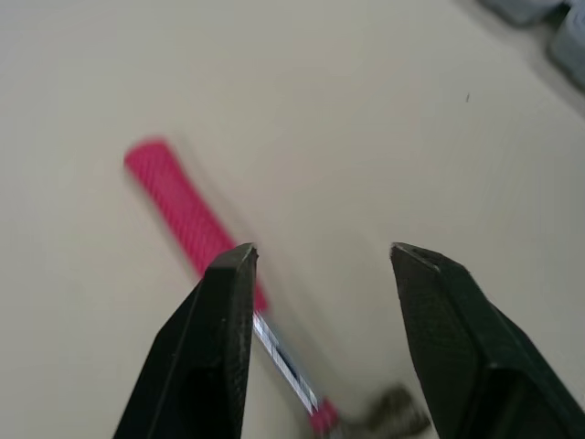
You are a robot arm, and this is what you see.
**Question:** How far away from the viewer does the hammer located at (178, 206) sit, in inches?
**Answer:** 6.4in or so.

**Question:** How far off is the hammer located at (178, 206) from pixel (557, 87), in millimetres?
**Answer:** Around 217mm.

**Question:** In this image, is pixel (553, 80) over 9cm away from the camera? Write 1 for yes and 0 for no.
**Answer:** 1

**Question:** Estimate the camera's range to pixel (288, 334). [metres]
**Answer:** It's about 0.160m away.

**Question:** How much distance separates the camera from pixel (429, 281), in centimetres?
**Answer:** Somewhere near 7.6cm.

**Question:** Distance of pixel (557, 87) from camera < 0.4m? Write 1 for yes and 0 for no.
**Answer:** 1

